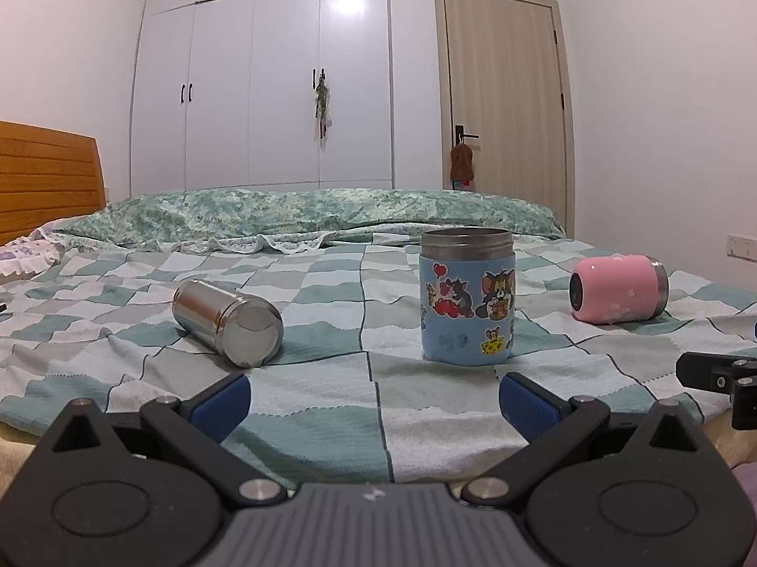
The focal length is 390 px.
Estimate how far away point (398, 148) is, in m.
2.266
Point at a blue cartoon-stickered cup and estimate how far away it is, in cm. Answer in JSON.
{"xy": [468, 296], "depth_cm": 29.7}
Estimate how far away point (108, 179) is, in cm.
191.3
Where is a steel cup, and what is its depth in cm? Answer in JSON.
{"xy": [228, 315], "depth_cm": 31.5}
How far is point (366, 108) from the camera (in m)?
2.205
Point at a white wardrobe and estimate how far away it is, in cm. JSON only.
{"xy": [267, 77], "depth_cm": 212.2}
